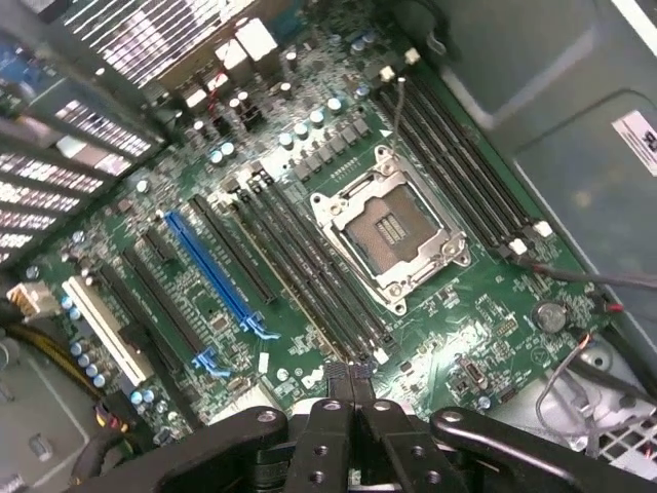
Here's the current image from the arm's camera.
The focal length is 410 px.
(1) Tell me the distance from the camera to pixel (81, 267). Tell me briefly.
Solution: Roughly 28.6 cm from the viewpoint.
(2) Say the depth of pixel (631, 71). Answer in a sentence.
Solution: It's 15.8 cm away.
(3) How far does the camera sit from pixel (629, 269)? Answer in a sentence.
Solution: That's 23.9 cm.
